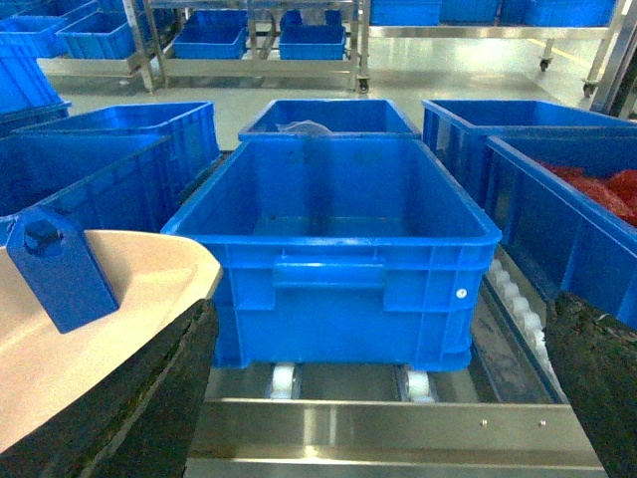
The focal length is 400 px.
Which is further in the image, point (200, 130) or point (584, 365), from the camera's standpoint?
point (200, 130)

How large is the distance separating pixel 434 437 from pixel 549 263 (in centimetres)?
30.9

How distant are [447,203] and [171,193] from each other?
21.65 inches

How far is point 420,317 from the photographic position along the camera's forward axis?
0.403 metres

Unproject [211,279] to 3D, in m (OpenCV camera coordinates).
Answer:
(-0.087, 0.025, 0.304)

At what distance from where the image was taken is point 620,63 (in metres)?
0.923

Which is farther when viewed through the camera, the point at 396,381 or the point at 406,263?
the point at 396,381

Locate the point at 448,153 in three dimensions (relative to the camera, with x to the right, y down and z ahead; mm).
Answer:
(289, -217, 935)

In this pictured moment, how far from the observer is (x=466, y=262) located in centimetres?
36.9

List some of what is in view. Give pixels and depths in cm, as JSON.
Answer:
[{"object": "big blue crate", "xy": [338, 254], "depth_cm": 36.6}]

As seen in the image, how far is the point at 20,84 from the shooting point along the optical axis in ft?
3.491

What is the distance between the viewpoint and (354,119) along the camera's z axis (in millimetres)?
1135

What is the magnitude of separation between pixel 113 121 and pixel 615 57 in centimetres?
132.3

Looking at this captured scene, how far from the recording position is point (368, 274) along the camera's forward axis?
359 millimetres

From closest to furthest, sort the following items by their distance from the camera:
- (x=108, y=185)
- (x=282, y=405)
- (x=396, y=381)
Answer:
(x=282, y=405)
(x=396, y=381)
(x=108, y=185)

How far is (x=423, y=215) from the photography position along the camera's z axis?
2.123ft

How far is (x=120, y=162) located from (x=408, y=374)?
0.519 m

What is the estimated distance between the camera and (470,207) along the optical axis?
0.425 m
